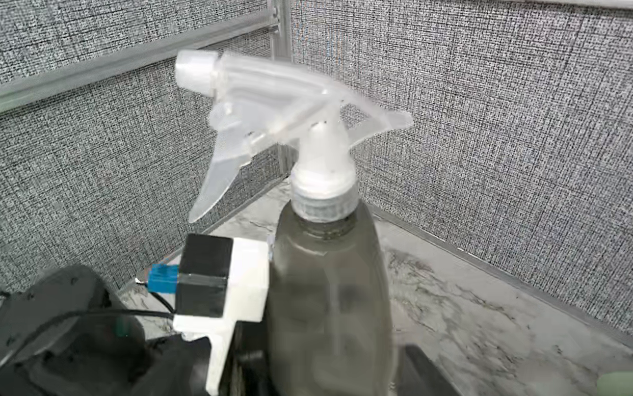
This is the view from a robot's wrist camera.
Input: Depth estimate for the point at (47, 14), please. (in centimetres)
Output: About 44.9 centimetres.
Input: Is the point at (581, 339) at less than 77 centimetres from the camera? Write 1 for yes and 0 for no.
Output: 1
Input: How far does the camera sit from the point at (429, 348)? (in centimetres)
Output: Roughly 58.8 centimetres from the viewpoint.
